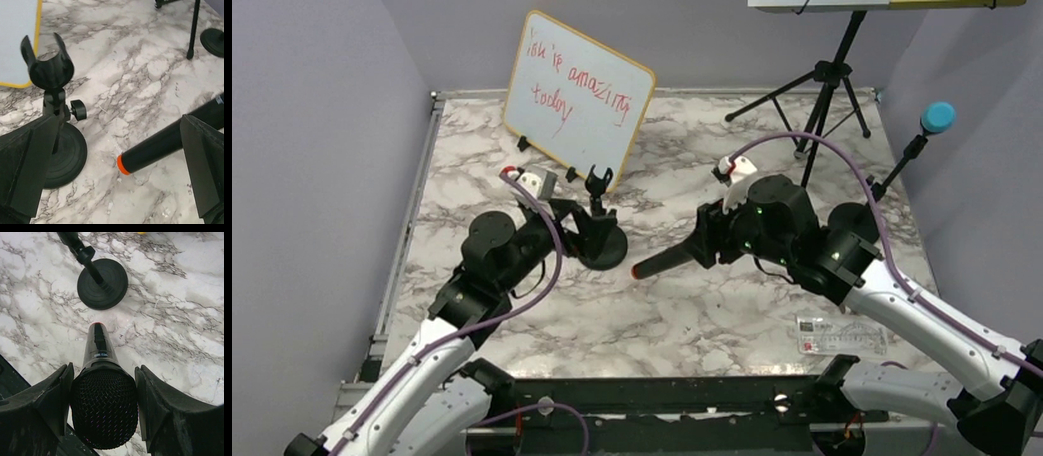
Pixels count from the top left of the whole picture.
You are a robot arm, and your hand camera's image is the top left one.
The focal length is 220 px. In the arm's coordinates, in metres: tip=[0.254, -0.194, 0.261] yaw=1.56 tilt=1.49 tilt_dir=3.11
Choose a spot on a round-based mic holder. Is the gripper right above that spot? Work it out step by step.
Round-based mic holder: at (52, 74)
Spot straight below the gripper: (83, 191)
Offset right in the image: about -0.055 m
Offset up in the image: about 0.058 m
Image right, in the arm's axes = (cos(yaw), sin(yaw)) = (cos(1.56), sin(1.56)) = (0.011, 1.000)
Image up, in the arm's axes = (-sin(yaw), cos(yaw)) = (-1.000, 0.011)
Move = offset right * image right + offset up * image up = -0.055 * (0.011, 1.000) + 0.058 * (-1.000, 0.011) = (-0.059, -0.054) m
Goal = tip + move = (0.254, -0.194) + (-0.059, -0.054) = (0.195, -0.248) m
Distance to move = sqrt((-0.059)^2 + (-0.054)^2) = 0.080 m
Lined up (within 0.02 m)? 0.080 >= 0.02, so no
